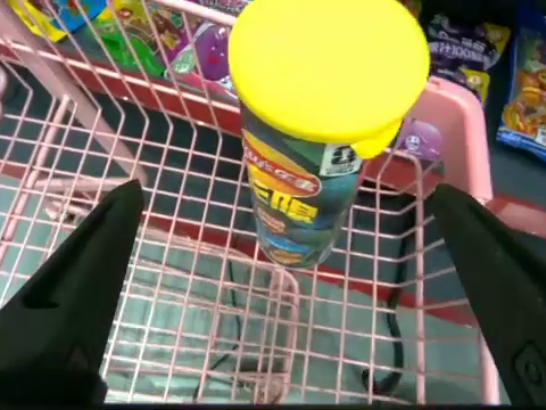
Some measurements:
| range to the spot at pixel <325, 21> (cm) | 13 |
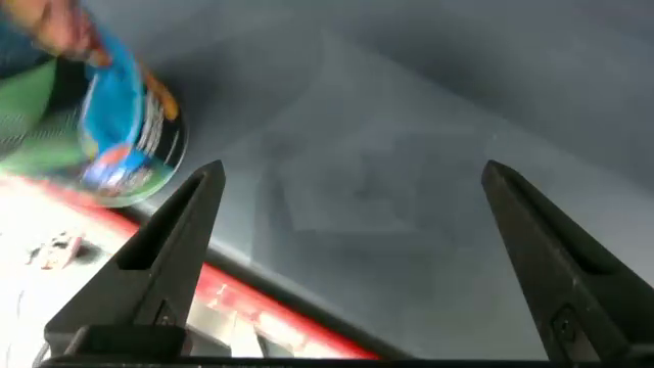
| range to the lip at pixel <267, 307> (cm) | 16 |
